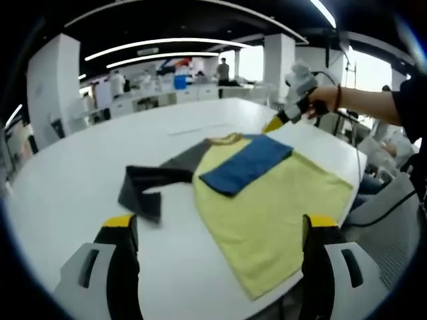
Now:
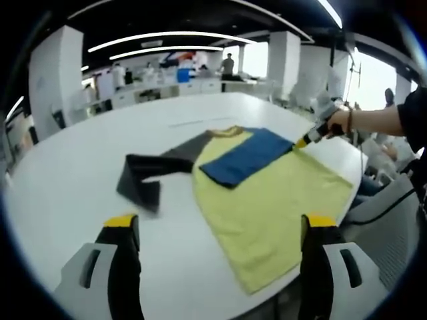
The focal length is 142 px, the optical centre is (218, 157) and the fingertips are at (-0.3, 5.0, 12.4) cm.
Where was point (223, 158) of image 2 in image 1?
[222, 166]
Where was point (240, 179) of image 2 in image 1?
[240, 187]
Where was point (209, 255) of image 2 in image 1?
[212, 263]
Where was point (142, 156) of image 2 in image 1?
[142, 167]
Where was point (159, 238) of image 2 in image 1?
[162, 248]
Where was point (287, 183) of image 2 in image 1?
[287, 189]
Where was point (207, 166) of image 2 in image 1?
[207, 175]
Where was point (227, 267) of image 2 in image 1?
[230, 274]
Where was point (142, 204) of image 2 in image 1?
[144, 214]
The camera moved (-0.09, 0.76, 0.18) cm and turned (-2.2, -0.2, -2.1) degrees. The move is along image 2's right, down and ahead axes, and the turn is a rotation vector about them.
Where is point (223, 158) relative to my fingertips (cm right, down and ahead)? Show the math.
In image 1: (222, 166)
Lens distortion: small
With the camera's turn undone = (222, 166) rotated by (2.2, 0.2, 2.1) degrees = (222, 161)
Parallax in y = 161 − 158 = 3 px, too small to triangulate
Depth by eye ≈ 34.6 cm
Right of the camera = (x − centre x) × depth / focal length = (223 − 218) × 34.6 / 142 = 1.2 cm
Down from the camera = (y − centre y) × depth / focal length = (158 − 157) × 34.6 / 142 = 0.2 cm
From the fingertips = (right, down, depth) − fingertips = (1.2, 0.2, 34.6) − (-0.3, 5.0, 12.4) = (1.5, -4.8, 22.2) cm
Between the fingers? no
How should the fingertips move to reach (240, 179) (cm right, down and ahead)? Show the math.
In image 1: (240, 187)
Lens distortion: small
With the camera's turn undone = (240, 187) rotated by (2.2, 0.2, 2.1) degrees = (239, 182)
Parallax in y = 182 − 179 = 3 px, too small to triangulate
Depth by eye ≈ 28.7 cm
Right of the camera = (x − centre x) × depth / focal length = (240 − 218) × 28.7 / 142 = 4.4 cm
Down from the camera = (y − centre y) × depth / focal length = (179 − 157) × 28.7 / 142 = 4.4 cm
From the fingertips = (right, down, depth) − fingertips = (4.4, 4.4, 28.7) − (-0.3, 5.0, 12.4) = (4.7, -0.6, 16.3) cm
Between the fingers? no
